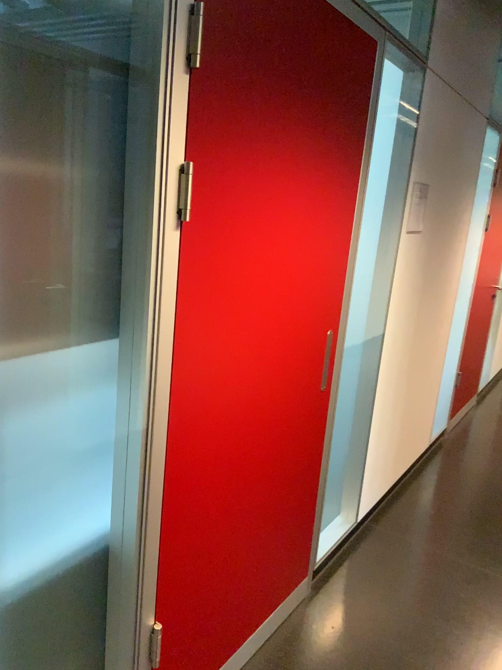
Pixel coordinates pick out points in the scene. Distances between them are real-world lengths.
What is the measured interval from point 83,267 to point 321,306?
96cm

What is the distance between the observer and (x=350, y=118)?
1.80 m

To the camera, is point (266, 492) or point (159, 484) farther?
point (266, 492)

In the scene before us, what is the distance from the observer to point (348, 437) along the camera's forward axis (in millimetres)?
2594

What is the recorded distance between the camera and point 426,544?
2.73m

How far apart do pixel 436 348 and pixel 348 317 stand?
1.43 meters

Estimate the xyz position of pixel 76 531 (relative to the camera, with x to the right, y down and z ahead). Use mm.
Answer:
(-394, 460, 1258)

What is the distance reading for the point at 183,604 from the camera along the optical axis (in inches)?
60.4

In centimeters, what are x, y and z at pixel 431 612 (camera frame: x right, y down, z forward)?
(74, 116, 226)

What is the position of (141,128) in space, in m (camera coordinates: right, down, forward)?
(-0.22, -0.40, 1.12)

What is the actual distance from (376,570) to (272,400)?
1.24 meters

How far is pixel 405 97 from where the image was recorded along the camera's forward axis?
233cm

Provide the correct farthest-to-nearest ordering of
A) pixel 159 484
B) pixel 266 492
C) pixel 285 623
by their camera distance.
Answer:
pixel 285 623
pixel 266 492
pixel 159 484

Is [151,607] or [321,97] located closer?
[151,607]

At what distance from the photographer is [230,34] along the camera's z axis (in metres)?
1.21

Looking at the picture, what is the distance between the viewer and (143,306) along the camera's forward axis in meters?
1.19

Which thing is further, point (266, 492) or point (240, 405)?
point (266, 492)

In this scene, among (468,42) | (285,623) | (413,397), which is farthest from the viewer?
(413,397)

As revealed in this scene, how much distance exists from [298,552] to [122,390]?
1.26 meters

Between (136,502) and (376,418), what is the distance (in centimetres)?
162

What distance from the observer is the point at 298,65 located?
1.47 metres

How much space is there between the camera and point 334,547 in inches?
103

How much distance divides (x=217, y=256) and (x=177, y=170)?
25 cm
